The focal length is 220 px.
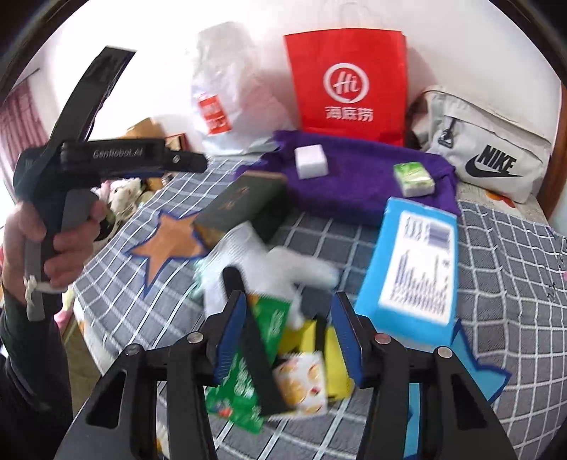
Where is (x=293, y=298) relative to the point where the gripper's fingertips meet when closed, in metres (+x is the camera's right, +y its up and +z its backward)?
(0.004, -0.012, -0.051)

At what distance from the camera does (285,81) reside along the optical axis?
45.9 centimetres

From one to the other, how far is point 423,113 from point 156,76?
92.3 cm

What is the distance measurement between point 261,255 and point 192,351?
142mm

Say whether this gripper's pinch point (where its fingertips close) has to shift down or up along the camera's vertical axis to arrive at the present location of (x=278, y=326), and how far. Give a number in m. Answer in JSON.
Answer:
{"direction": "down", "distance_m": 0.032}

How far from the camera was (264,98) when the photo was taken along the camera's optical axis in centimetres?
39.2

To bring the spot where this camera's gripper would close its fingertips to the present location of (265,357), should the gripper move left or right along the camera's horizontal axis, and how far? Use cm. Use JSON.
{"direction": "left", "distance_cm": 1.9}

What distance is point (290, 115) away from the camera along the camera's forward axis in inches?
18.89

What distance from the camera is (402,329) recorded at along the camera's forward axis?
13.6 centimetres

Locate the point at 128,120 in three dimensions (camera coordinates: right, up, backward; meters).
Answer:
(-0.843, 0.641, -0.791)

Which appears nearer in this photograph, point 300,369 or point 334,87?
point 300,369

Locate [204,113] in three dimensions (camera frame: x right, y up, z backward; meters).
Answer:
(-0.191, 0.291, -0.412)

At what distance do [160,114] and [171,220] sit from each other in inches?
27.45

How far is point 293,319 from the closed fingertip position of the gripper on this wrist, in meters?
0.056

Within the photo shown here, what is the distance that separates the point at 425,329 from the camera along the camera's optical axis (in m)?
0.131

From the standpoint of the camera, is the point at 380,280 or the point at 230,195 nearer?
the point at 380,280

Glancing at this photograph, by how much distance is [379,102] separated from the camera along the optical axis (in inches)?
12.77

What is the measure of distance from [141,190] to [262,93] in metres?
0.987

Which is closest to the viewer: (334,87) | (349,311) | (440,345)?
(349,311)

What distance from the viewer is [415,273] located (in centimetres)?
16.2

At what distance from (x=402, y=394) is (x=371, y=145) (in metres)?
0.435

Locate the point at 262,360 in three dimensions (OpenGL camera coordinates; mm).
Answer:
(-20, -93, -151)

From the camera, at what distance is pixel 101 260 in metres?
0.320

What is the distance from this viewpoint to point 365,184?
34.1cm

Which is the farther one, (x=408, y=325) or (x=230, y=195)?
(x=230, y=195)

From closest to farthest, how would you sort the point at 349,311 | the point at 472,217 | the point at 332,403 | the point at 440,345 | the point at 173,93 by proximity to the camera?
the point at 349,311
the point at 440,345
the point at 332,403
the point at 472,217
the point at 173,93

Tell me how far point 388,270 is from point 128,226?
18.62 inches
